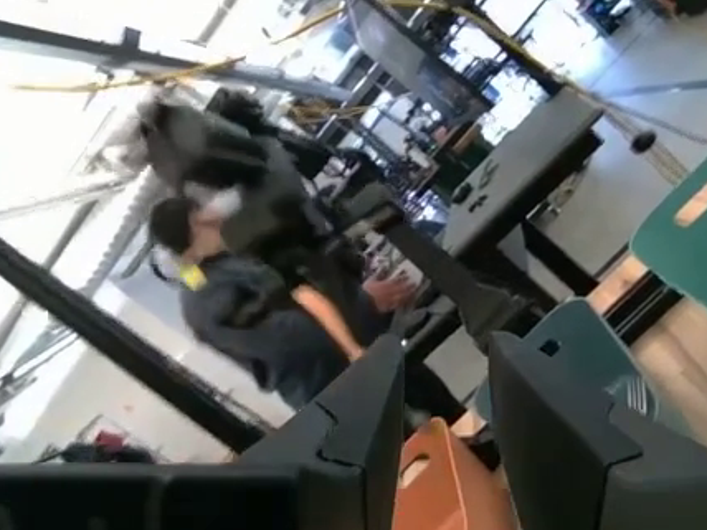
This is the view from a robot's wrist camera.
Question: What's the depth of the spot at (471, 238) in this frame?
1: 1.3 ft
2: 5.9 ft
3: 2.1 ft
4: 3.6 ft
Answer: 4

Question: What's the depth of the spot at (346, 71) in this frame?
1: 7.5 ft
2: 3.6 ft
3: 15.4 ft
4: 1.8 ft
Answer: 3

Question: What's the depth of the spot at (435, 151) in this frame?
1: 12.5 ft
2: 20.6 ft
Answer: 1

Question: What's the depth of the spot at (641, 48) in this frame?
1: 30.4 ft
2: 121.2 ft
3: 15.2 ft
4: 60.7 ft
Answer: 3

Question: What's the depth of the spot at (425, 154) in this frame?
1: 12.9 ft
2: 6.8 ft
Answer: 1

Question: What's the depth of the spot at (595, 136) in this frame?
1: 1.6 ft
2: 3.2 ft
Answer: 2

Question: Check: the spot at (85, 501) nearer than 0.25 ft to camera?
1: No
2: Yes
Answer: 2

